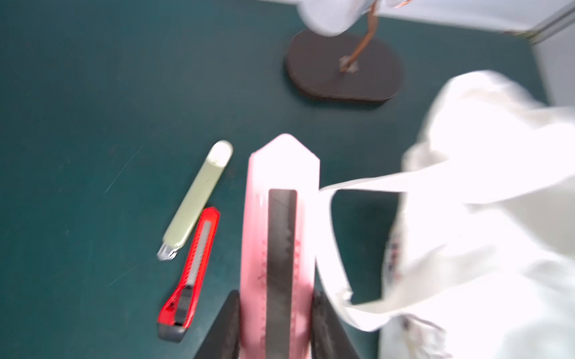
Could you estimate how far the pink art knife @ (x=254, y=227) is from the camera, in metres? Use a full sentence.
The camera is separated from the pink art knife @ (x=254, y=227) by 0.080 metres.
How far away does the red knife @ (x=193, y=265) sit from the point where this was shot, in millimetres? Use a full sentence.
The depth of the red knife @ (x=193, y=265) is 281 millimetres.
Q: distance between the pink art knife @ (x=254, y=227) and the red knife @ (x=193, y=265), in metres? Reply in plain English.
Straight-line distance, the pink art knife @ (x=254, y=227) to the red knife @ (x=193, y=265): 0.244 metres.
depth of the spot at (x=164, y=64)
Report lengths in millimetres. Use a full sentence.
The camera is separated from the spot at (x=164, y=64) by 334 millimetres.
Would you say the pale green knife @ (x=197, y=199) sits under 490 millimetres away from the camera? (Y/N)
Y
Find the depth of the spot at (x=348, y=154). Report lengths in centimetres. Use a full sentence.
From the viewpoint of this photo, the spot at (x=348, y=154) is 37.4 centimetres away.
